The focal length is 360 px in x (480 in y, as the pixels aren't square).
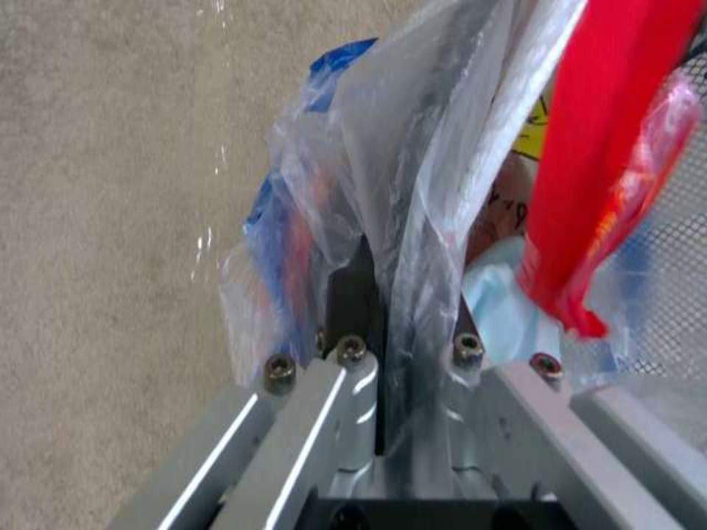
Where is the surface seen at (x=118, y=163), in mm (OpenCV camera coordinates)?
(-250, -81, 382)

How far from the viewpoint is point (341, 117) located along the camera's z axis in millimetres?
125

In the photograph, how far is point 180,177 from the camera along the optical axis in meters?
0.405

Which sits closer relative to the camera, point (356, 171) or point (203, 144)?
point (356, 171)

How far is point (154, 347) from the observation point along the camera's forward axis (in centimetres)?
40.1

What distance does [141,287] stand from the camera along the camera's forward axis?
1.297ft

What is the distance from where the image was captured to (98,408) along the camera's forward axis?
37.8 centimetres

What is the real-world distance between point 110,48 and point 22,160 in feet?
0.391

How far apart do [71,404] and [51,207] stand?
0.500 ft

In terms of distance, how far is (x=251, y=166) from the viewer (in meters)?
0.435

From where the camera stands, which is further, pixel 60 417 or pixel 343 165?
pixel 60 417

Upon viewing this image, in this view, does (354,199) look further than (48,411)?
No

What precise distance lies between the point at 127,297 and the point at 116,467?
0.138m

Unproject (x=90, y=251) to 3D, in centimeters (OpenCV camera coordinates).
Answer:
(-27.6, -1.1, 37.5)

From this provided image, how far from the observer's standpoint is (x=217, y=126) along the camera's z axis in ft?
1.366

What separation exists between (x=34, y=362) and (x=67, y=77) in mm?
218

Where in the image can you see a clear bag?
(412, 148)

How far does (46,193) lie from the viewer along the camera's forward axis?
1.180 ft
